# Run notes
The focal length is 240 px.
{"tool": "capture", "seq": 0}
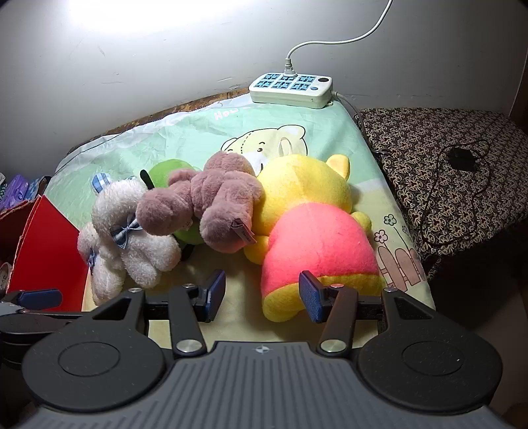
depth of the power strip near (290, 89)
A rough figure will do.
45 cm.
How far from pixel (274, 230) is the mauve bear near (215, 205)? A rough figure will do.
6 cm.
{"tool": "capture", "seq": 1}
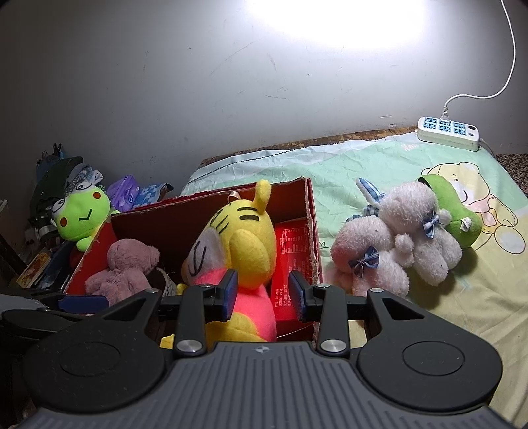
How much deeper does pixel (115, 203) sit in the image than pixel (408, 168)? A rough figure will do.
13 cm.
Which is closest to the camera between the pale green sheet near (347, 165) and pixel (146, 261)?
Pixel (146, 261).
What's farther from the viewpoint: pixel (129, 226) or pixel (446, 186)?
Pixel (129, 226).
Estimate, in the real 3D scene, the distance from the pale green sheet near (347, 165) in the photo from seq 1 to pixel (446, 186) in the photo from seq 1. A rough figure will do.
25 cm.
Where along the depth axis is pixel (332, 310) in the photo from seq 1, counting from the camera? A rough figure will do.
8 cm.
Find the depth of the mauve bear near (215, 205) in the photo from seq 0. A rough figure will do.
19 cm.
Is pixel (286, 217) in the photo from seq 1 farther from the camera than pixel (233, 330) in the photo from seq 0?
Yes.
